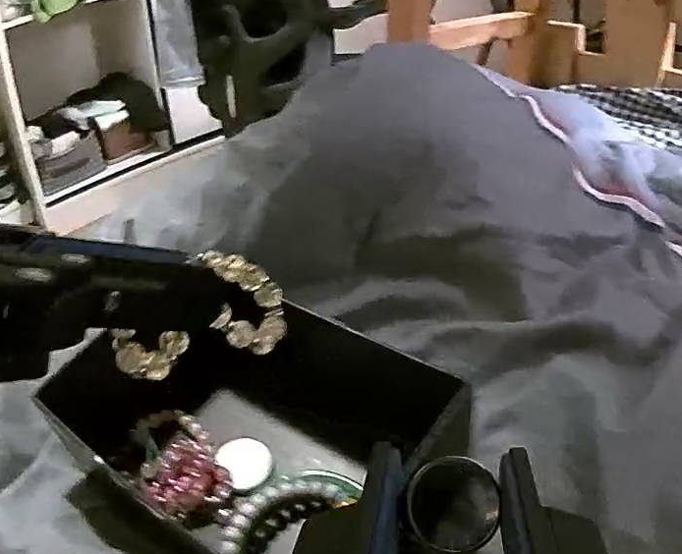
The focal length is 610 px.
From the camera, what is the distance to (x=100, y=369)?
0.950 feet

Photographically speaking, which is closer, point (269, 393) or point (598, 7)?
point (269, 393)

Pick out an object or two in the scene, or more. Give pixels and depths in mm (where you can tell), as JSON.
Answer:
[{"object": "pink bracelet", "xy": [179, 478]}, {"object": "clear-bead bracelet", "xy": [248, 302]}, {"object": "open black box", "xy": [356, 375], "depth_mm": 274}, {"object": "pearl strand", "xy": [267, 523]}, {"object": "dark ring", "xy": [454, 505]}]

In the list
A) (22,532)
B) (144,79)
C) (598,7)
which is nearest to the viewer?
(22,532)

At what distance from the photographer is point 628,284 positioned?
1.148 feet

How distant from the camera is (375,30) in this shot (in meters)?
2.258

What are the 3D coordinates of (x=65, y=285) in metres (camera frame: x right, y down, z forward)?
(-0.057, 0.001, 0.115)

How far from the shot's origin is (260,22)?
1.422 metres

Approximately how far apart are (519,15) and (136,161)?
1.692m

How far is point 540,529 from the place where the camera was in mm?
87

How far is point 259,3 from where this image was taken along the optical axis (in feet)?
4.612

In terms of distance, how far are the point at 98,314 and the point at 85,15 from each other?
2.483 meters

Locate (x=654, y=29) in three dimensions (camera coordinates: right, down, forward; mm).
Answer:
(413, -352, 706)

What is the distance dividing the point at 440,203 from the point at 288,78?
1182 millimetres

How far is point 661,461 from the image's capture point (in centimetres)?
23.0

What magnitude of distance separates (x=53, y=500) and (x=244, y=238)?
17.7 cm

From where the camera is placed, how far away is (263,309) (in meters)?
0.186

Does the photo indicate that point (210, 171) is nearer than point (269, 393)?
No
